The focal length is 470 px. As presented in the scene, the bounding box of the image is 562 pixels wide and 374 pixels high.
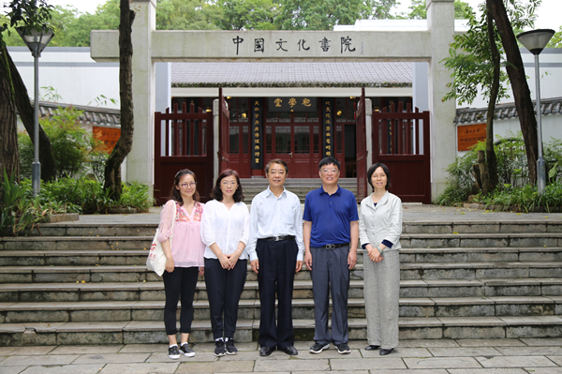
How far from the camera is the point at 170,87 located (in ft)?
45.6

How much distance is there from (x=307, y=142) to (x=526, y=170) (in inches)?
282

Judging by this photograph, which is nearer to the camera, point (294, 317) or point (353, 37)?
point (294, 317)

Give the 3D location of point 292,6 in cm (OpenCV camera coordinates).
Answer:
(68, -1058, 2720)

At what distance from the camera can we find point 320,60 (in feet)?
32.7

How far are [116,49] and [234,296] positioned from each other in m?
7.94

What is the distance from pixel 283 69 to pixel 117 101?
17.4 ft

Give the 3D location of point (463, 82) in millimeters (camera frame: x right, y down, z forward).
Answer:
(3569, -2055, 9109)

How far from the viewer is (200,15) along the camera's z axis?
28844mm

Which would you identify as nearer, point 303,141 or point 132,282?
point 132,282

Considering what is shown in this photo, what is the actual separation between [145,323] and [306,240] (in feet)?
5.56

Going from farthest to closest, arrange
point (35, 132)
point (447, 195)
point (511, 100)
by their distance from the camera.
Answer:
point (511, 100)
point (447, 195)
point (35, 132)

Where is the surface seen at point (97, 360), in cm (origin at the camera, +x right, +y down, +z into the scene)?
(-145, 138, 369)

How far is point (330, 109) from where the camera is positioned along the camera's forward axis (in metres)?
15.2

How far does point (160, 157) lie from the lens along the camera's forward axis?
1005 cm

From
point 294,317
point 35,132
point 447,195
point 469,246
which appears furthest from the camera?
point 447,195

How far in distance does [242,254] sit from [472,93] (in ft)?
23.4

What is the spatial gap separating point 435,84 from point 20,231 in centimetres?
828

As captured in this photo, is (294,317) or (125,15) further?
(125,15)

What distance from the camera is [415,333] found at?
4.11 meters

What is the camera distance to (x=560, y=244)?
17.8 ft

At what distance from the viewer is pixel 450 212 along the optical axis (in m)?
7.86

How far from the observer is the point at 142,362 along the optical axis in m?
3.64
